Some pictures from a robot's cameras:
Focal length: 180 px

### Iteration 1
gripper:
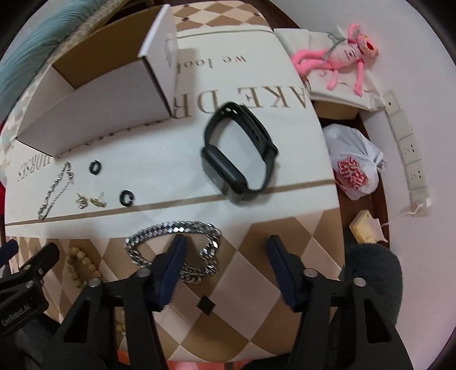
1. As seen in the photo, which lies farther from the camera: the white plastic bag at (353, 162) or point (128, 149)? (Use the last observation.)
The white plastic bag at (353, 162).
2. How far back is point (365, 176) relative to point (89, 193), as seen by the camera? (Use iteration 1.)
Around 26.5 centimeters.

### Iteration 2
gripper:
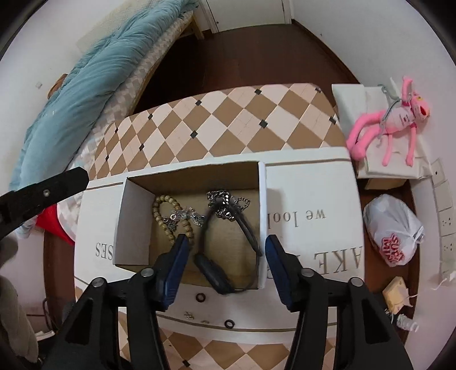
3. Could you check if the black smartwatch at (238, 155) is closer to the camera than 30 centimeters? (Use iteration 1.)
Yes.

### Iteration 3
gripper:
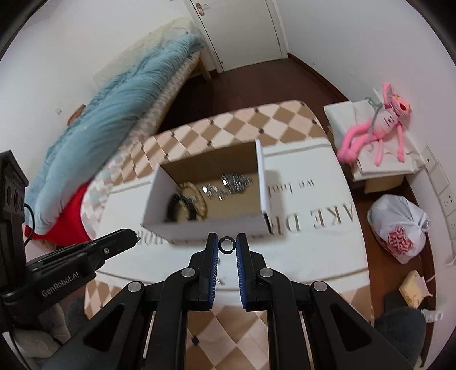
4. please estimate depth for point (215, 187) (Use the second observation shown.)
Around 23.3 centimeters.
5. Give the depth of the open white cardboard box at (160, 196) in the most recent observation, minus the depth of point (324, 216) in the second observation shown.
8.6 centimeters.

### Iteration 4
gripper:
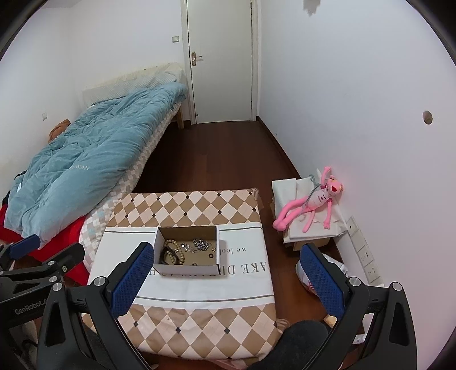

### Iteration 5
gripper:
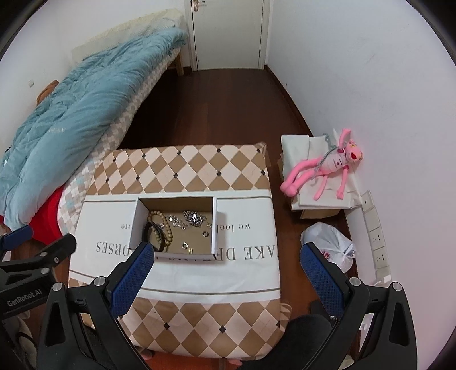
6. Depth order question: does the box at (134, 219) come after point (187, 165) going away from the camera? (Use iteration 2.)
No.
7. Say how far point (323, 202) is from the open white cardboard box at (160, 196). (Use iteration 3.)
Around 26.2 centimeters.
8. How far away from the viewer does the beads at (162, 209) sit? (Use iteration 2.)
Around 25.8 centimeters.
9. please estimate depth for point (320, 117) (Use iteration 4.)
Around 88.8 centimeters.
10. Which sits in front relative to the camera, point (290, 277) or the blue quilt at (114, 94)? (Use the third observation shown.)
Point (290, 277).
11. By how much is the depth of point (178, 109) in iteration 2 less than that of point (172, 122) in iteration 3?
114.4 centimeters.
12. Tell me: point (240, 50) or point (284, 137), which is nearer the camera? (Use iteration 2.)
Point (284, 137).
